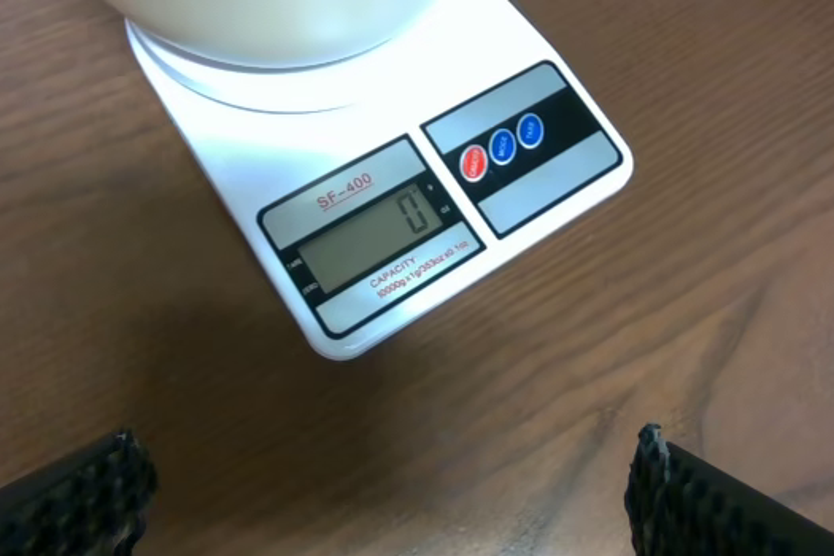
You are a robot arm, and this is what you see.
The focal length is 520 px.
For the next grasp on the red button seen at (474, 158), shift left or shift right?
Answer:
Right.
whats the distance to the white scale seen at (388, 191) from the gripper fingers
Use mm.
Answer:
About 121 millimetres.
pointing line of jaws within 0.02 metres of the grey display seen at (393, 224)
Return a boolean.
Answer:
True
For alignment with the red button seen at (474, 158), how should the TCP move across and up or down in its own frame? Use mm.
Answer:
Right 31 millimetres, up 28 millimetres.
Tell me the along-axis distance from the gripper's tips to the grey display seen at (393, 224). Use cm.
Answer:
About 11.2 centimetres.
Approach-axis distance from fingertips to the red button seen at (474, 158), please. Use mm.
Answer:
About 133 millimetres.
